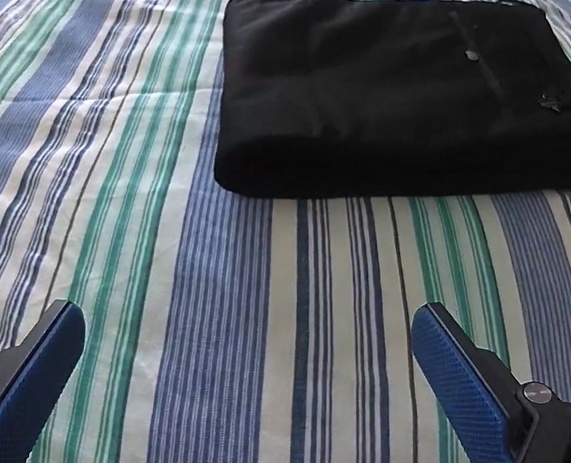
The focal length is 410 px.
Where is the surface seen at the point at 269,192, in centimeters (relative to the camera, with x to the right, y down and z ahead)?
(-0.9, -2.4, 24.8)

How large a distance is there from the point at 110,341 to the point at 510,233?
9.77 inches

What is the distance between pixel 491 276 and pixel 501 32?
20.2 cm

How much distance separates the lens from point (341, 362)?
0.662ft

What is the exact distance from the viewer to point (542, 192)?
258 mm

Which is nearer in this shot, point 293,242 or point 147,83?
point 293,242

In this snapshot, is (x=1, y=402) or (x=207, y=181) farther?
(x=207, y=181)

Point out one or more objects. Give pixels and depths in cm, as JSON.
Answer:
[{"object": "striped bed", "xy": [117, 182], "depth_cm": 26.5}]

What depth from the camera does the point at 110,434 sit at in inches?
6.96

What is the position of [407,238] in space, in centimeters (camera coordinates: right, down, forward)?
(7.3, 0.5, 24.1)

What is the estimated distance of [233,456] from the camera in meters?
0.174

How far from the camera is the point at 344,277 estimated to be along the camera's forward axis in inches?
8.95

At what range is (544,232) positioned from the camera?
0.788 ft

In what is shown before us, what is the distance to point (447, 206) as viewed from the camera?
25.1cm

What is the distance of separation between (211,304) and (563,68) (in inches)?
12.24

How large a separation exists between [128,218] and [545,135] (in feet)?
0.912

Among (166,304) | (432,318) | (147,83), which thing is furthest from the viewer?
(147,83)

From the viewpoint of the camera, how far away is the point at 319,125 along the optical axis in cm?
22.7
